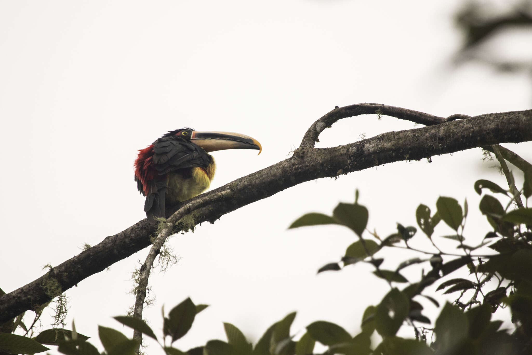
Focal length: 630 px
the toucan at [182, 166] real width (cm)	10.7
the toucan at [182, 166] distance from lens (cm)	97.5
